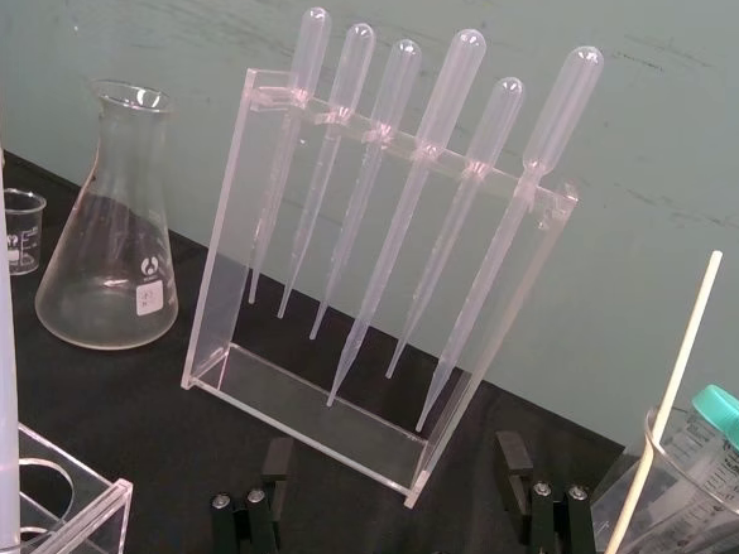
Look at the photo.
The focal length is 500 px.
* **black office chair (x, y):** Not in the image
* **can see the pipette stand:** YES
